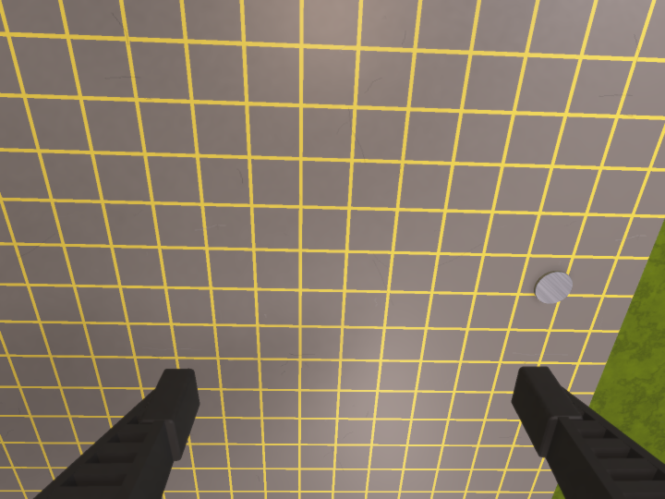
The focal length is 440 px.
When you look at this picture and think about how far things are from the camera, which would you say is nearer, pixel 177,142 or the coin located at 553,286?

pixel 177,142

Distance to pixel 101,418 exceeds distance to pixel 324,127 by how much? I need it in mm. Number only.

77

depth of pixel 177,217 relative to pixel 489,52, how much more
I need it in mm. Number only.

30

